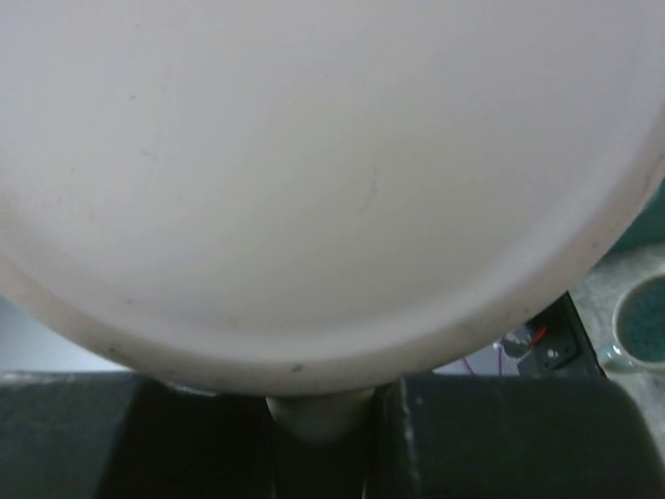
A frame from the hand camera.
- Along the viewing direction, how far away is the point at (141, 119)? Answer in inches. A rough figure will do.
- about 3 inches
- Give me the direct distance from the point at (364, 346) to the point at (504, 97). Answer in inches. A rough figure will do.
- about 2 inches
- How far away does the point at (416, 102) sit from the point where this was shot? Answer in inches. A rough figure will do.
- about 3 inches
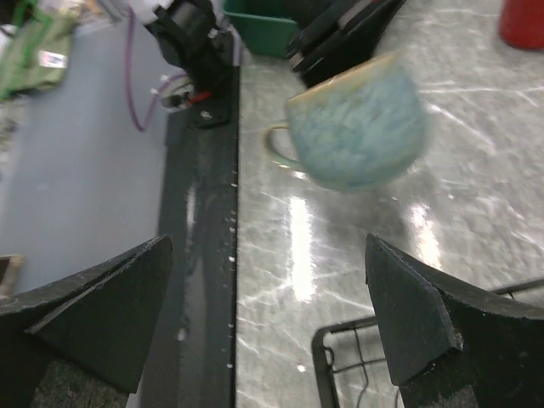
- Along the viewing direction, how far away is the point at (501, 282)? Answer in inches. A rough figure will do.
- about 13 inches
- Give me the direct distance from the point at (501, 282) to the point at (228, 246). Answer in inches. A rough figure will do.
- about 12 inches
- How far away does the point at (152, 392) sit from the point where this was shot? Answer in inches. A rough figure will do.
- about 15 inches
